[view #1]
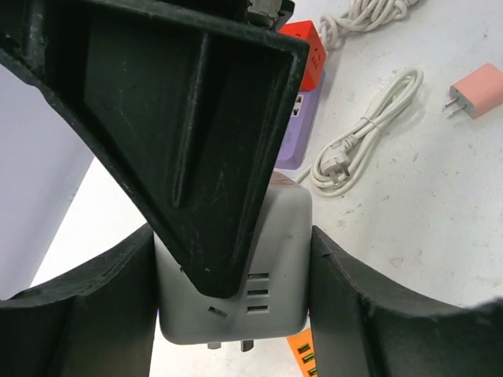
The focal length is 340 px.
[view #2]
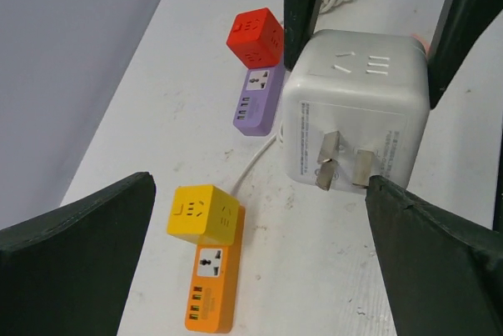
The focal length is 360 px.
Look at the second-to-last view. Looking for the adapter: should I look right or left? right
